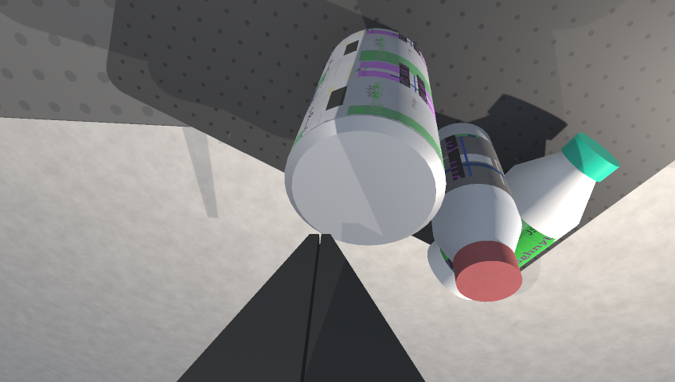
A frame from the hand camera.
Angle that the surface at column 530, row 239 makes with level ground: 4 degrees
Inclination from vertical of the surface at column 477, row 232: 24 degrees
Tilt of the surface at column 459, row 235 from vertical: 24 degrees
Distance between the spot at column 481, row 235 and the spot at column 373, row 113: 9.0 centimetres
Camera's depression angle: 52 degrees
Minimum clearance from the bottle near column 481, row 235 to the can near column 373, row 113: 2.4 centimetres
